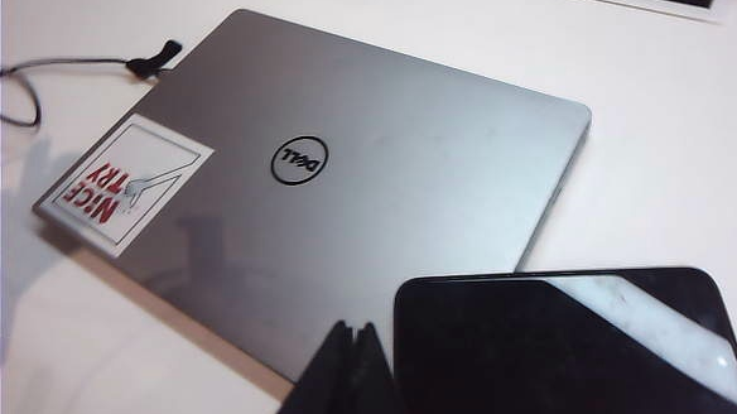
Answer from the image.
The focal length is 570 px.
The gap between the jaw tips and the phone is about 0.22 m.
